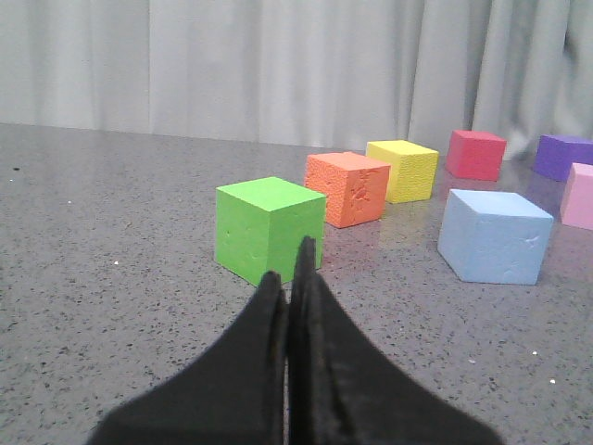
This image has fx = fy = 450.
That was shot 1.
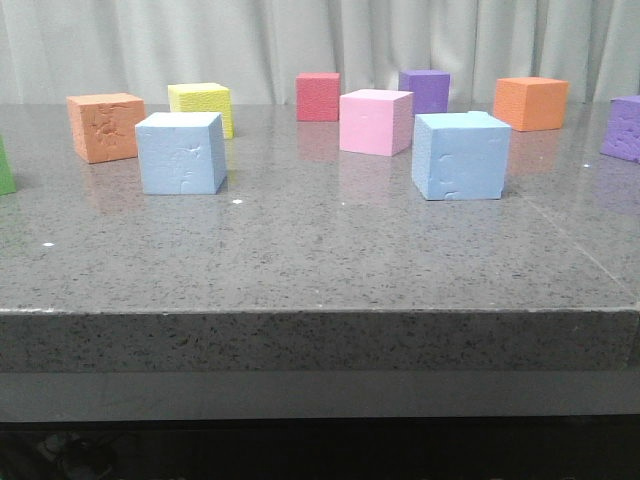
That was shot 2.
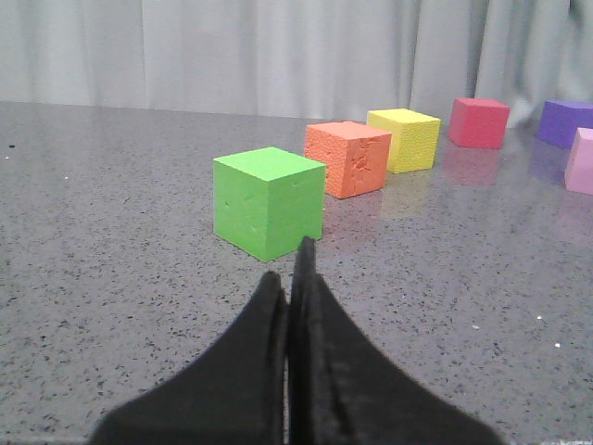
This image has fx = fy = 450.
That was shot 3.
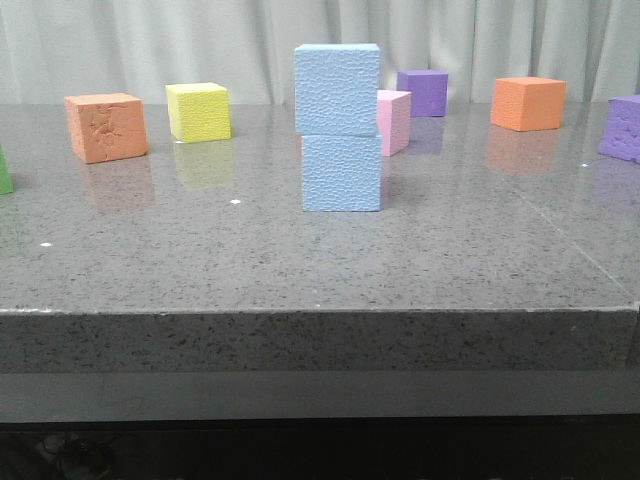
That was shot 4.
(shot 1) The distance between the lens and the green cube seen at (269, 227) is 30.5 cm.
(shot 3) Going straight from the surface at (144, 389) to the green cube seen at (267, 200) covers 13.6 cm.
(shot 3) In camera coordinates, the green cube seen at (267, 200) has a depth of 30.0 cm.
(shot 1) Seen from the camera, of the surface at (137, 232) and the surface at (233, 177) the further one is the surface at (233, 177).
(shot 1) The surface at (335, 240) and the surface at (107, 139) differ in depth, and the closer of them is the surface at (335, 240).
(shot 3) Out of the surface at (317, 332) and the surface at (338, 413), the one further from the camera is the surface at (317, 332).
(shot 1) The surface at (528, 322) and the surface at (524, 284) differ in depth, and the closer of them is the surface at (528, 322).
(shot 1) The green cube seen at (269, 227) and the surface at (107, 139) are 50.4 cm apart.
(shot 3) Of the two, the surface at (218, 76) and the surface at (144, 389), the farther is the surface at (218, 76).
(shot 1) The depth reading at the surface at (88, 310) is 28.4 cm.
